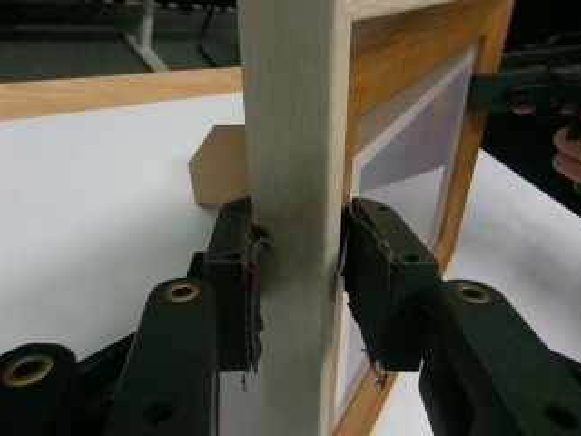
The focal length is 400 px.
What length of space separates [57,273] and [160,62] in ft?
5.533

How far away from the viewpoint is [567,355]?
312mm

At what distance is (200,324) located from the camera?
63 mm

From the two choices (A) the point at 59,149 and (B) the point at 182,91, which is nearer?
(A) the point at 59,149

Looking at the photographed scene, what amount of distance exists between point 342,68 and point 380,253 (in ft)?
0.122

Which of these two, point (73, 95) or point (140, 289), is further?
point (73, 95)

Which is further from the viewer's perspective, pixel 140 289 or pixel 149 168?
pixel 149 168

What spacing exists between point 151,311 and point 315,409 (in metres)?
0.066

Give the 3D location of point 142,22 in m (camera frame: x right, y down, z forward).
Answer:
(-0.632, -0.833, 1.638)

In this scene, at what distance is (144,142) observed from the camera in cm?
31.7

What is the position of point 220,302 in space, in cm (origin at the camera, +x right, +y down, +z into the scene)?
(-1.4, 1.7, 7.9)

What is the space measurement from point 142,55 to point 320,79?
73.44 inches

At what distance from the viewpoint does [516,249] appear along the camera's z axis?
0.395 meters

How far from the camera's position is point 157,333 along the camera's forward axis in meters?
0.060

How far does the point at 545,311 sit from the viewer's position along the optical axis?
1.121 feet

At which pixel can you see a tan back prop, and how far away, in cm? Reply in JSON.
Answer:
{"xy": [216, 178], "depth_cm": 27.0}

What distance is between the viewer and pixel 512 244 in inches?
15.76

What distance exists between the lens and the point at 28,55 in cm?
144.4
